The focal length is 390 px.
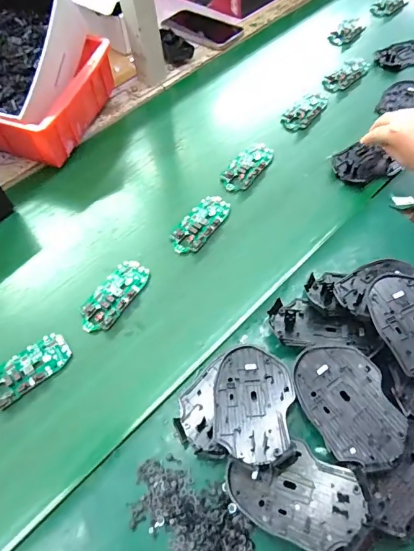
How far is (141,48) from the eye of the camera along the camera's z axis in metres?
0.62

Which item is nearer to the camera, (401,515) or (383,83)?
(401,515)

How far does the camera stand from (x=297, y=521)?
31.7cm

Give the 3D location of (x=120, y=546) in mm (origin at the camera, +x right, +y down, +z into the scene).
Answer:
(-73, 229, 332)

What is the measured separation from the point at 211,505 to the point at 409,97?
0.65 meters

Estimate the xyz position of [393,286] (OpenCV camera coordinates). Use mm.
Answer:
(182, 11, 386)

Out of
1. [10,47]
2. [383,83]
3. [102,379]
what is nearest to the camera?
[102,379]

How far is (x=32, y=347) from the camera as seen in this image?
43.5 centimetres

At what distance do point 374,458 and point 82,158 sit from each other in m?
0.55

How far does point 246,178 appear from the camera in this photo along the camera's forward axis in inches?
21.48

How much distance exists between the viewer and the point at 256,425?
1.175 ft

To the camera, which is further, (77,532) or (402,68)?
(402,68)

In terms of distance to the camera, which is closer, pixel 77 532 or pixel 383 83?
pixel 77 532

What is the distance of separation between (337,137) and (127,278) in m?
0.38

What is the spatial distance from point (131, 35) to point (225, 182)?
29.0cm

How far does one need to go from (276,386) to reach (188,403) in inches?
3.45

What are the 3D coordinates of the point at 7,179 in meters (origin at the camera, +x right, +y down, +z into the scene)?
(-0.286, -0.137, 0.565)

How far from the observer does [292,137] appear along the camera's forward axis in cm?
61.3

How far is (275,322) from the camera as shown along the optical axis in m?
0.41

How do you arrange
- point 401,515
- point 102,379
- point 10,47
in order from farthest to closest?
1. point 10,47
2. point 102,379
3. point 401,515

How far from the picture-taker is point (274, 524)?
12.57 inches

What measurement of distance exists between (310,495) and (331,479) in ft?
0.07

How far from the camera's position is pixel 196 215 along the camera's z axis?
0.52m
